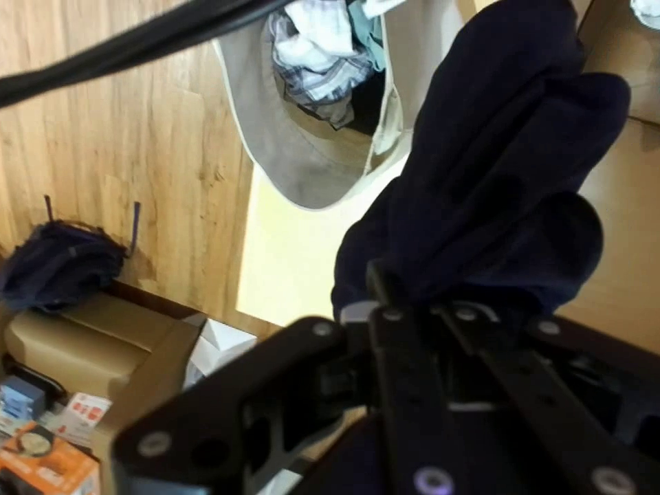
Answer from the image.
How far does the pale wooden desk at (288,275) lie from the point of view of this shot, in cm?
Approx. 142.3cm
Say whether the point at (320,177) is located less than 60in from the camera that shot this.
Yep
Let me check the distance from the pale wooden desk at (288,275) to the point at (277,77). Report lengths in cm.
Approx. 62.2cm
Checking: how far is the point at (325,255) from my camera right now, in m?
Approx. 1.353m
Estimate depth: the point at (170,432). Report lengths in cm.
Approx. 8.7cm
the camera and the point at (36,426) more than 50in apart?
Yep
